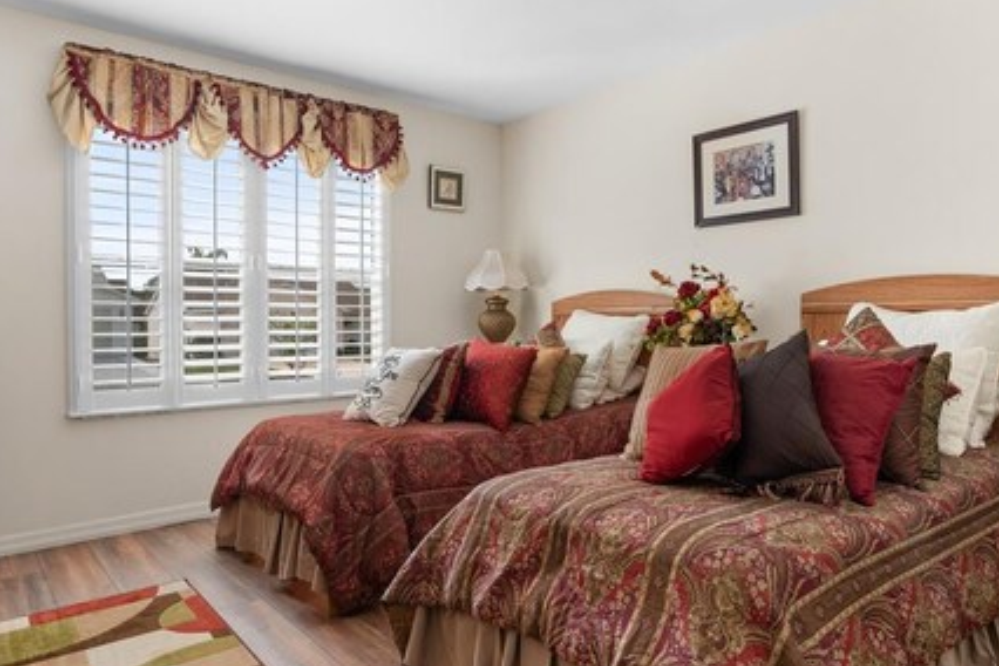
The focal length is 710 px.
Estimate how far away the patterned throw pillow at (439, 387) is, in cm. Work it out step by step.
Edge pixels: (465, 342), (426, 423)
True size ≈ 41.2 cm
Size in pixels = √((465 - 426)² + (423 - 342)²) = 90 px
Distance from the camera = focal length · true size / size in pixels = 710 · 41.2 / 90 = 325.0 cm
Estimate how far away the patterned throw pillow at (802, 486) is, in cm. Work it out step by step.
Edge pixels: (756, 490), (844, 475)
True size ≈ 22.5 cm
Size in pixels = √((844 - 756)² + (490 - 475)²) = 89 px
Distance from the camera = focal length · true size / size in pixels = 710 · 22.5 / 89 = 179.5 cm
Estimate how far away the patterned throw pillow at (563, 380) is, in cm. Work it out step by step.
Edge pixels: (574, 352), (549, 420)
True size ≈ 35.2 cm
Size in pixels = √((574 - 549)² + (420 - 352)²) = 72 px
Distance from the camera = focal length · true size / size in pixels = 710 · 35.2 / 72 = 347.1 cm
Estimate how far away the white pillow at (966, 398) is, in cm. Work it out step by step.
Edge pixels: (970, 347), (952, 457)
True size ≈ 38.1 cm
Size in pixels = √((970 - 952)² + (457 - 347)²) = 111 px
Distance from the camera = focal length · true size / size in pixels = 710 · 38.1 / 111 = 243.7 cm
